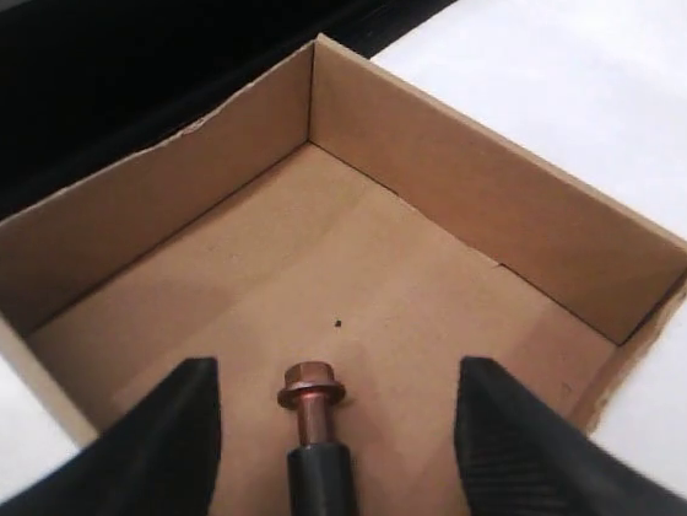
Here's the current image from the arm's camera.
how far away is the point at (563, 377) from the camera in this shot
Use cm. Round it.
Around 20 cm.
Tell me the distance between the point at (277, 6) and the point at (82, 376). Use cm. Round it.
Around 21 cm.
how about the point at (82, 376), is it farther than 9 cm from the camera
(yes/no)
Yes.
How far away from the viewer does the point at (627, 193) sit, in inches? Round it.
Around 10 in.
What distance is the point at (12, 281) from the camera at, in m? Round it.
Around 0.17 m.
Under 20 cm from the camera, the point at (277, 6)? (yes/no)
No.
